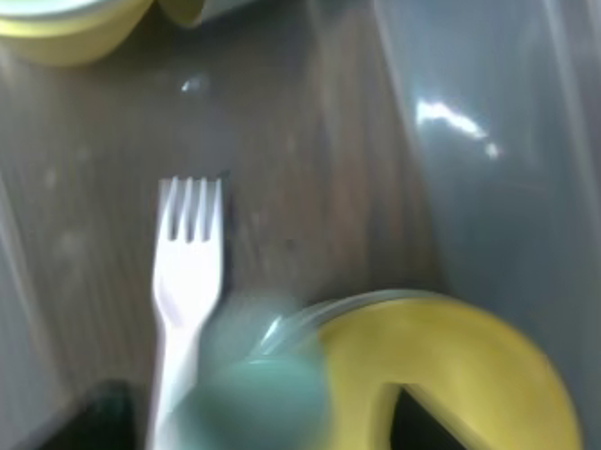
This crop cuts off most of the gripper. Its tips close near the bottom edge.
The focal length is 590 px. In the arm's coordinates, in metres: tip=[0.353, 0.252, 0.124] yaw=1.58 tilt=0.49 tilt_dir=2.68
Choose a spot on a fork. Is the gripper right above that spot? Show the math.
Fork: at (189, 242)
Spot straight below the gripper: (173, 307)
Error right in the picture ≈ 0.006 m
Error up in the picture ≈ 0.025 m
Picture right, in the arm's axes = (cos(yaw), sin(yaw)) = (cos(1.58), sin(1.58)) = (-0.009, 1.000)
Picture up, in the arm's axes = (-sin(yaw), cos(yaw)) = (-1.000, -0.009)
Move = error right × picture right + error up × picture up = 0.006 × (-0.009, 1.000) + 0.025 × (-1.000, -0.009) = (-0.025, 0.006) m
New position = tip + move = (0.353, 0.252) + (-0.025, 0.006) = (0.328, 0.258) m
Distance to move = √((-0.025)² + 0.006²) = 0.026 m
Lined up (within 0.02 m)? 0.026 ≥ 0.02, so no
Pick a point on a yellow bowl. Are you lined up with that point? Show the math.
Yellow bowl: at (425, 342)
Spot straight below the gripper: (173, 307)
Error right in the picture ≈ 0.073 m
Error up in the picture ≈ -0.005 m
Picture right, in the arm's axes = (cos(yaw), sin(yaw)) = (cos(1.58), sin(1.58)) = (-0.009, 1.000)
Picture up, in the arm's axes = (-sin(yaw), cos(yaw)) = (-1.000, -0.009)
Move = error right × picture right + error up × picture up = 0.073 × (-0.009, 1.000) + (-0.005) × (-1.000, -0.009) = (0.004, 0.073) m
New position = tip + move = (0.353, 0.252) + (0.004, 0.073) = (0.357, 0.325) m
Distance to move = √(0.004² + 0.073²) = 0.073 m
Lined up (within 0.02 m)? 0.073 ≥ 0.02, so no
